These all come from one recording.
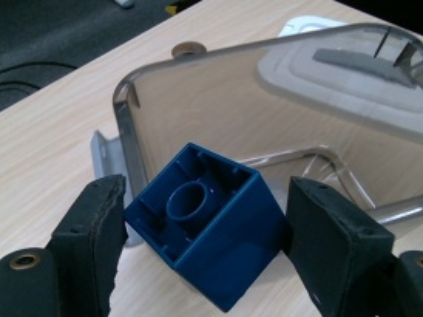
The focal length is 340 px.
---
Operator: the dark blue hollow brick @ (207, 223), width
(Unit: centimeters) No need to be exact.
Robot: Just about 4 cm.
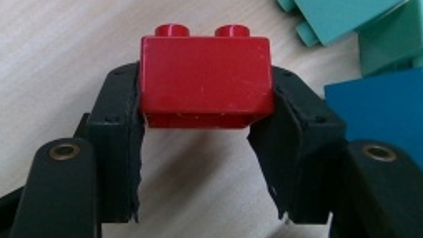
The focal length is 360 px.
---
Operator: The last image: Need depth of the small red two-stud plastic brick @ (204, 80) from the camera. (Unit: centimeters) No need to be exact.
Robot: About 9 cm.
